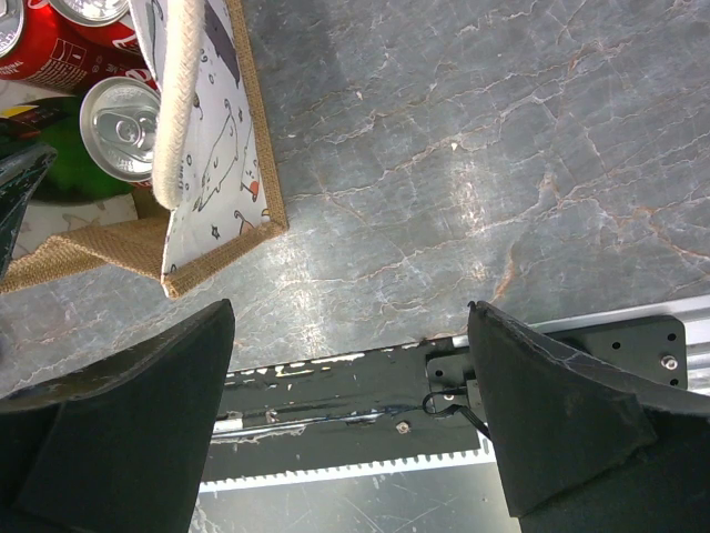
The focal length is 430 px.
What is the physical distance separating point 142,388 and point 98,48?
232mm

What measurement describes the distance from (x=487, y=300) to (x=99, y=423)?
31.7cm

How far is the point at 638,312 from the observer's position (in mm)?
338

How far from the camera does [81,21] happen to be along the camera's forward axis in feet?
0.702

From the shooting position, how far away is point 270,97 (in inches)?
12.85

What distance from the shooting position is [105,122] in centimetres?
22.9

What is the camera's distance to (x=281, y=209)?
0.348 m

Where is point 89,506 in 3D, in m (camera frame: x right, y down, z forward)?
(-0.045, 0.040, 0.072)

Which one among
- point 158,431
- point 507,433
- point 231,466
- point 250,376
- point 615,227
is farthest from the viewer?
point 231,466

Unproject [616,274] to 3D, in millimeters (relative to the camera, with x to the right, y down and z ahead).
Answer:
(202, 5, 332)

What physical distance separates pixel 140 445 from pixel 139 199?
30.5 centimetres

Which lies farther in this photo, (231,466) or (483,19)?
(231,466)

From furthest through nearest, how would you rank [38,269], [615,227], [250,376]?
1. [250,376]
2. [615,227]
3. [38,269]

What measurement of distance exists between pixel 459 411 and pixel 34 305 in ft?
1.329

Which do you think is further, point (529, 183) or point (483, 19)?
point (529, 183)

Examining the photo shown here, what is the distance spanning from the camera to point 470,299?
0.353m

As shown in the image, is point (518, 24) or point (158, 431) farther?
point (518, 24)

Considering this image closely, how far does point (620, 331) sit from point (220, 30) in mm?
360

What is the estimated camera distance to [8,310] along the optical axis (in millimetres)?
412

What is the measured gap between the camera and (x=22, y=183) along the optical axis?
0.205 metres

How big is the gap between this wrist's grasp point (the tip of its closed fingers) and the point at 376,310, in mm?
218

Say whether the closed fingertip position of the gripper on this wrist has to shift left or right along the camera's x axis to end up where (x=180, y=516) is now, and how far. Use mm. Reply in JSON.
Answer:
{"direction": "left", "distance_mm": 41}

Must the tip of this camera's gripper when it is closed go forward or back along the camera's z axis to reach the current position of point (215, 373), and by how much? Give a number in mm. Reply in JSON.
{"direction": "back", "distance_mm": 18}

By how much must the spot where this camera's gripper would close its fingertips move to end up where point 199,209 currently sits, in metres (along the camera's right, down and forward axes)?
(-0.081, -0.048, 0.082)

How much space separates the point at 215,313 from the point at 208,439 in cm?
3.6

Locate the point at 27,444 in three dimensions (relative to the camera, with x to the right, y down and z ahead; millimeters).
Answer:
(-43, 23, 56)

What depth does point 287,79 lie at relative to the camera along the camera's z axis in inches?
12.63
